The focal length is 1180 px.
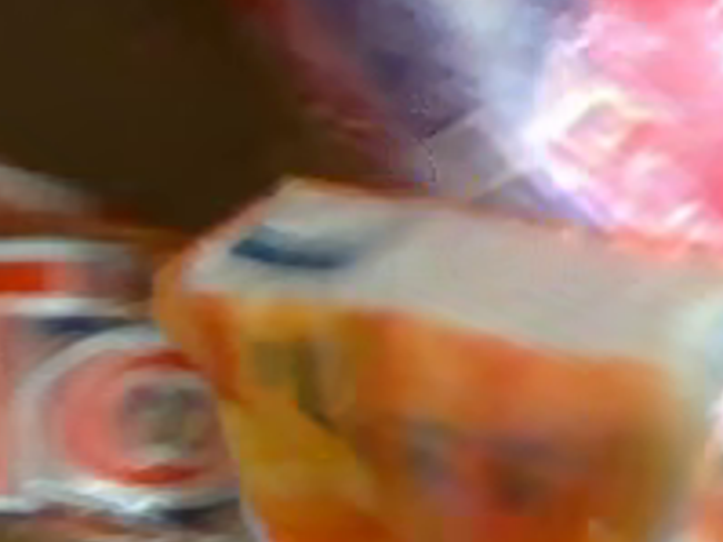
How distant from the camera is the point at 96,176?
18.0cm

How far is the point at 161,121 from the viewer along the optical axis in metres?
0.183

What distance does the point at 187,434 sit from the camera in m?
0.157

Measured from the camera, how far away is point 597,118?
143mm

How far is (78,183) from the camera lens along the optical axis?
17.9 centimetres

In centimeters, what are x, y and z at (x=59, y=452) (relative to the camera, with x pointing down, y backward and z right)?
(2.2, -15.4, -3.6)

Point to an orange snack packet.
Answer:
[514,492]

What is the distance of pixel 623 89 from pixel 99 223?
0.075 m

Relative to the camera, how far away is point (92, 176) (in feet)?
0.589

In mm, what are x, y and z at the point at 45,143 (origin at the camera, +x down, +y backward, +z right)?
(-18, -178, -44)

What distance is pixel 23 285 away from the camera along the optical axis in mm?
156

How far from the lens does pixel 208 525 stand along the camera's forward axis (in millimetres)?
160
